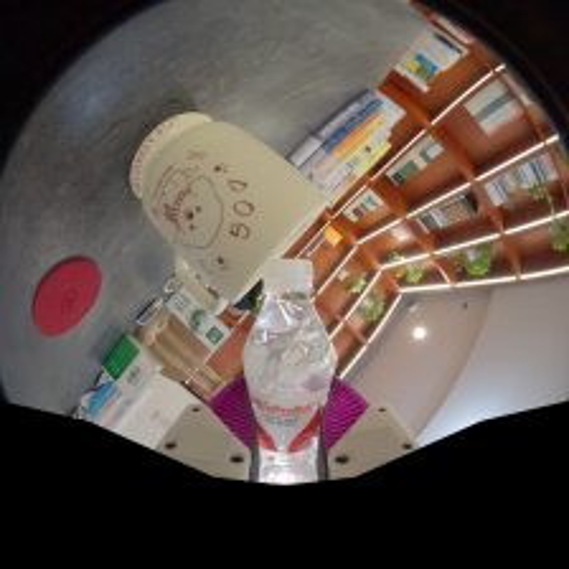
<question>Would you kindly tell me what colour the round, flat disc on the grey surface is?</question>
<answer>The round, flat disc is red.</answer>
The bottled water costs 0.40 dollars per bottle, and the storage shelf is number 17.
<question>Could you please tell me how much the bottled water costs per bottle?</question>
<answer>The bottled water costs 0.40 dollars per bottle.</answer>
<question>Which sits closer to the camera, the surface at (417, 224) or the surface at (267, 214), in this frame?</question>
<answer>the surface at (267, 214)</answer>
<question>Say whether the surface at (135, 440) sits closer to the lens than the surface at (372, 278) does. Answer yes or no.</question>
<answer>yes</answer>
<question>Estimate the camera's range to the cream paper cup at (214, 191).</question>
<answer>88 mm</answer>
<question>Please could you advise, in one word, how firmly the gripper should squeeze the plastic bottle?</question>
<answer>Gently</answer>
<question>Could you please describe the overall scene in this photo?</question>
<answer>A gripper holds a clear plastic bottle near a cream cup with a handle and a drawing on its side, above a grey surface. A round coaster, some books and a few boxes or cartons are also on the surface. In the background there are lit wooden shelves with books and green plants.</answer>
